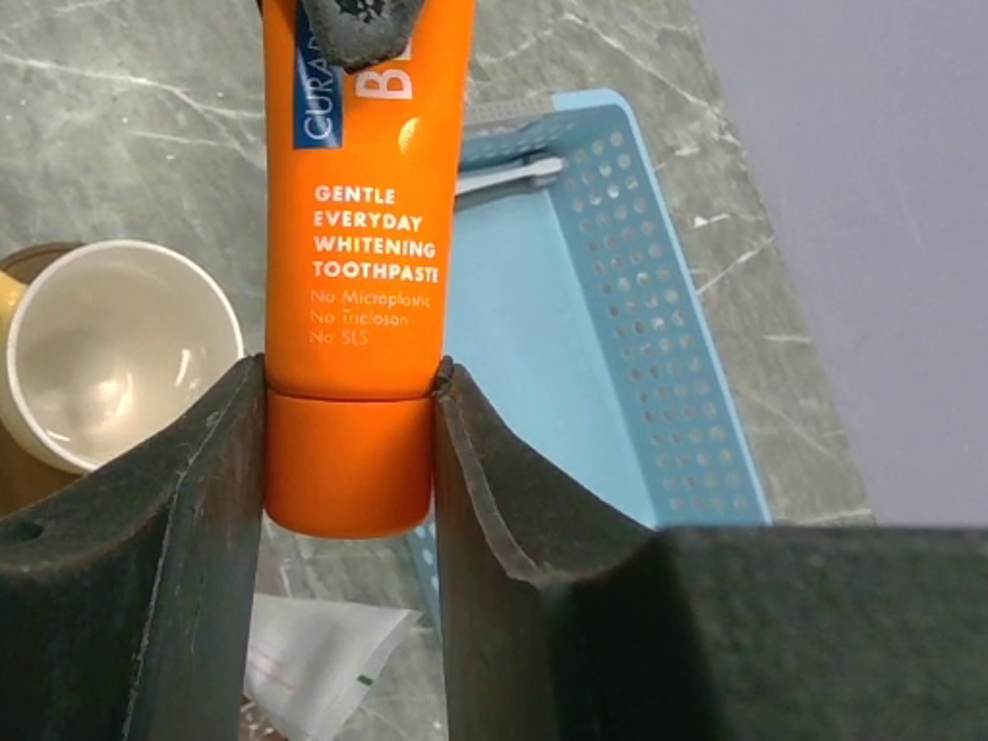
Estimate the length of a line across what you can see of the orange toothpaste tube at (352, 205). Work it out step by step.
True span ~ 2.9 cm
Endpoints: (270, 203), (452, 209)
Span in pixels = sqrt((452 - 270)**2 + (209 - 203)**2) = 182 px
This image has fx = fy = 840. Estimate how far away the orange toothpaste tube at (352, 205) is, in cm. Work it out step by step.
Distance from the camera = focal length * true span / span in pixels = 840 * 2.9 / 182 = 13.4 cm
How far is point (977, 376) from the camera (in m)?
0.61
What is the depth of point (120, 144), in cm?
43.5
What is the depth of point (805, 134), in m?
0.68
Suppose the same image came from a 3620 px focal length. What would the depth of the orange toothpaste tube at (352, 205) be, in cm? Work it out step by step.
Distance from the camera = focal length * true span / span in pixels = 3620 * 2.9 / 182 = 57.7 cm
